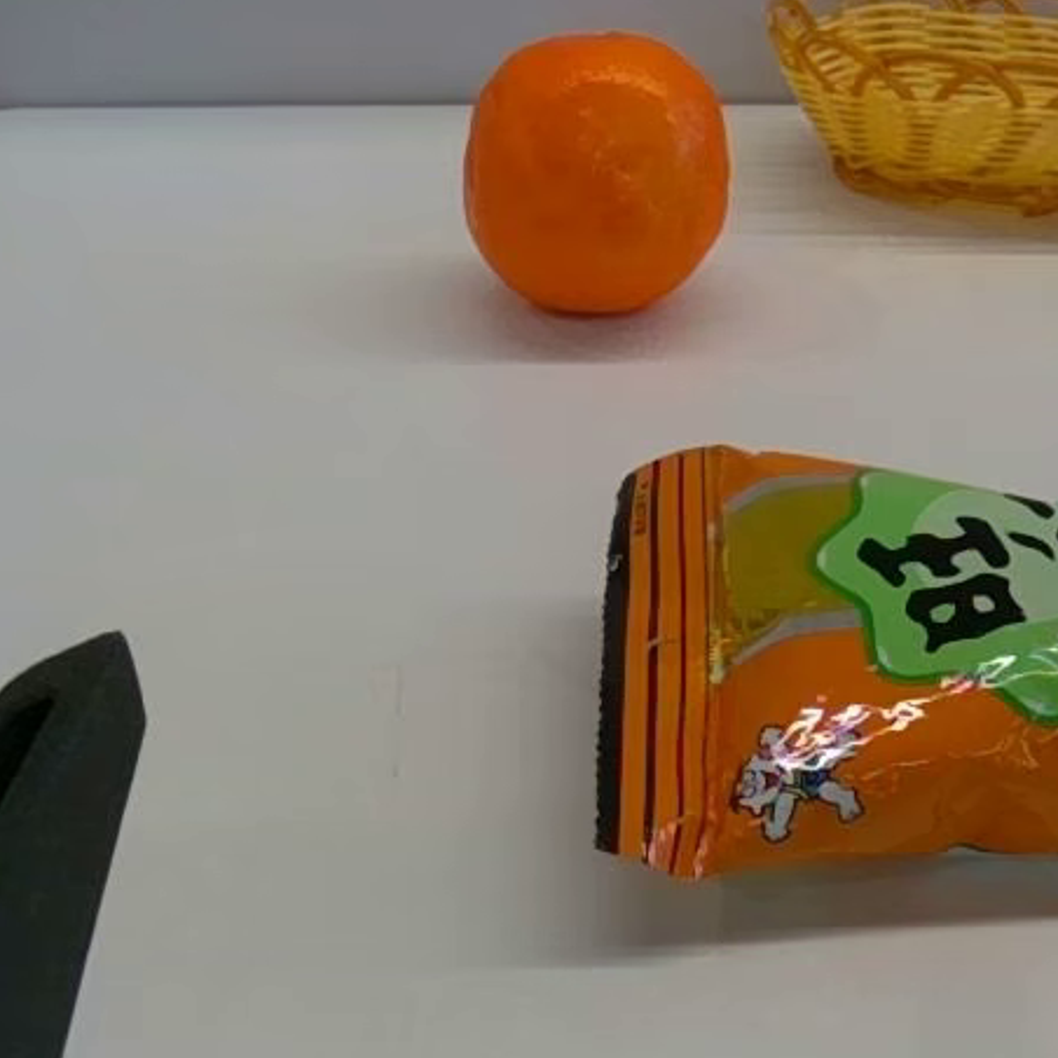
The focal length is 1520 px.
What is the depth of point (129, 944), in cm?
26.5
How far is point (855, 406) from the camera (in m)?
0.412
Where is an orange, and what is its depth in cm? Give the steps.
Position in the image: (598, 169)
Edges: (596, 33), (596, 317)
Size in pixels = 317 - 33 = 284 px
Actual size ≈ 7.5 cm
Distance from the camera = focal length · actual size / size in pixels = 1520 · 7.5 / 284 = 40.1 cm
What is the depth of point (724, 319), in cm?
45.3
